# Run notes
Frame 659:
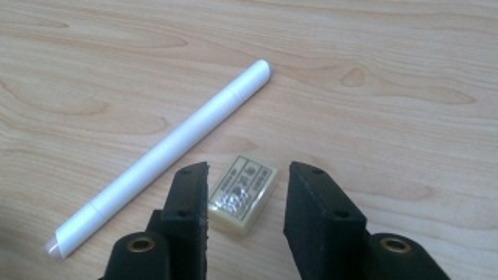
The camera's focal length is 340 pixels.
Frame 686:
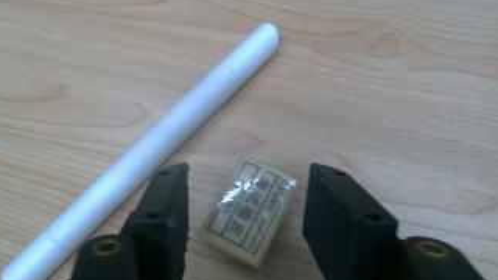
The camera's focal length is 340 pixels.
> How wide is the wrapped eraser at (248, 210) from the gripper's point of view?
~0.8 inches.
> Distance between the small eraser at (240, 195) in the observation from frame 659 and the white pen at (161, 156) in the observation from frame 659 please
~1.8 inches.
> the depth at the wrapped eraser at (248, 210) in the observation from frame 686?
~4.4 inches.
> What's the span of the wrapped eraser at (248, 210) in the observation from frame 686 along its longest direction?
~1.3 inches.
